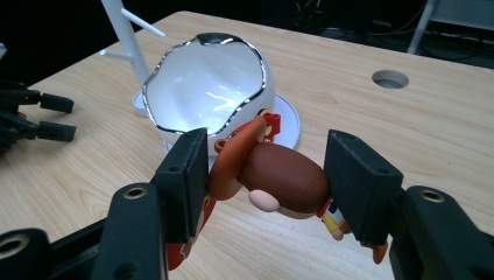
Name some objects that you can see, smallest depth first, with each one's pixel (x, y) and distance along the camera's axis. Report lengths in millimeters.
1. white plate: [290, 127]; 303 mm
2. white bowl: [217, 82]; 313 mm

